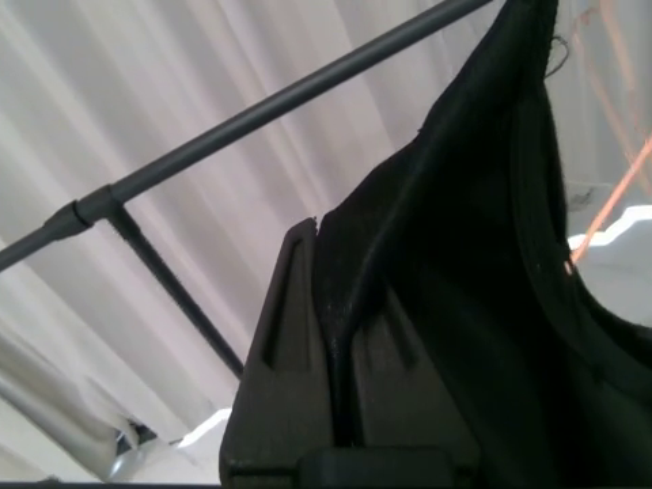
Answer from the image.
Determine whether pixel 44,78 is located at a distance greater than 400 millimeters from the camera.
Yes.
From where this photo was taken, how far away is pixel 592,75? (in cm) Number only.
129
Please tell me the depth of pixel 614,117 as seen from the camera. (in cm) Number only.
137
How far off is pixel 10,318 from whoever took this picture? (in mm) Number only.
1188
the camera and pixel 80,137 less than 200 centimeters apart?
Yes.
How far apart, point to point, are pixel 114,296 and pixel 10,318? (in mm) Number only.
294
